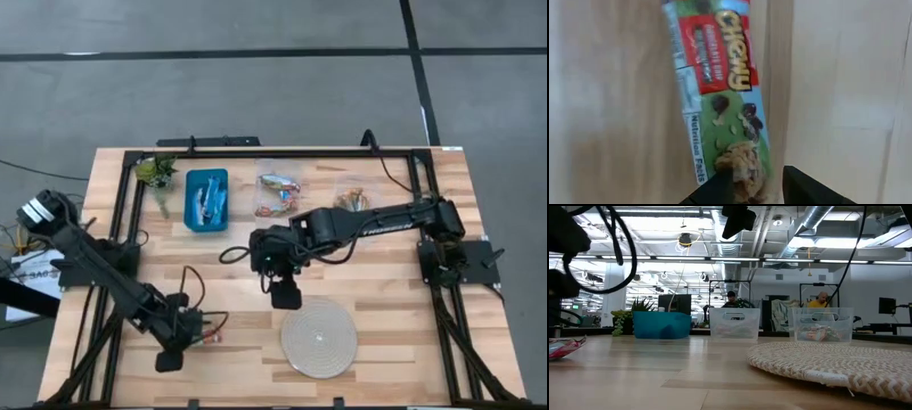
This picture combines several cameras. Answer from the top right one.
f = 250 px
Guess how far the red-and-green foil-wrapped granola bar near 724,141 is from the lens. I'd estimate 10.4 cm.
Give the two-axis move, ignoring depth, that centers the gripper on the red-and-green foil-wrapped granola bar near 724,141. Approximately 1.6 cm left and 1.8 cm up.
